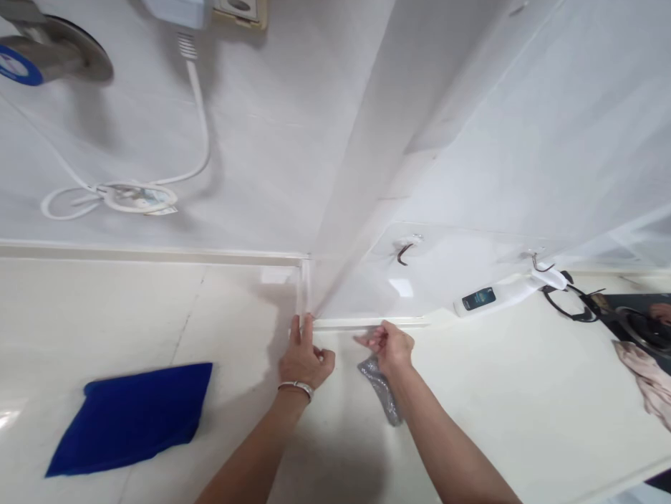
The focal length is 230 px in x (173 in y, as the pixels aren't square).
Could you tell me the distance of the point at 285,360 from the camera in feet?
1.335

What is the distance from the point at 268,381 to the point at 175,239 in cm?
37.8

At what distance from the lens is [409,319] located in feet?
1.643

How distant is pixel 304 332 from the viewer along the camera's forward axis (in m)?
0.432

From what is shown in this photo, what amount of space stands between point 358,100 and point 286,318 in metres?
0.486

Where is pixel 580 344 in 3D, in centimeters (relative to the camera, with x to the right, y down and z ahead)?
(69.9, 34.9, 60.7)

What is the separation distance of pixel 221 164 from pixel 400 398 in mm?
528

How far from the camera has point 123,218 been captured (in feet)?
1.374

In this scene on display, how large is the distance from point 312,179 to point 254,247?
0.801 feet

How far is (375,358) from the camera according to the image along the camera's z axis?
0.460 metres

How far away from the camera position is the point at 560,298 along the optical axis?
73.8cm

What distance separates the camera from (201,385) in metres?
0.391

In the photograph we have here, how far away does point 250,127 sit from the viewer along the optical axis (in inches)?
11.11

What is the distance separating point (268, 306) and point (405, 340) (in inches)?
11.43

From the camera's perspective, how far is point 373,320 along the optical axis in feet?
1.566

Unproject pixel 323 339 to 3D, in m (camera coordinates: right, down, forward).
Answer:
(-0.023, 0.238, 0.486)

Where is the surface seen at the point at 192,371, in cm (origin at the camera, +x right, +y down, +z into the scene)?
(-22.9, 25.5, 40.3)
